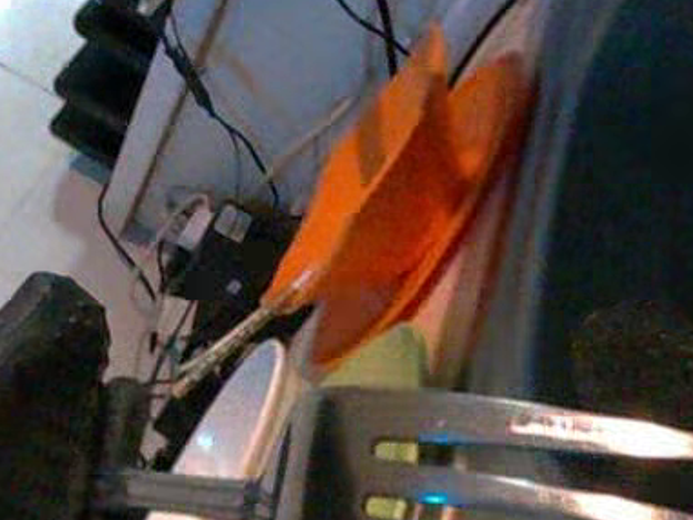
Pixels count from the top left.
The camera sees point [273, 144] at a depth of 707 millimeters.
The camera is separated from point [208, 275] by 746 millimeters.
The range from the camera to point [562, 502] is 77 millimeters.
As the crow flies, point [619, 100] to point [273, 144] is 406 millimeters.
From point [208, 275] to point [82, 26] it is 285 millimeters.
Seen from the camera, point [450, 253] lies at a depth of 383 millimeters.
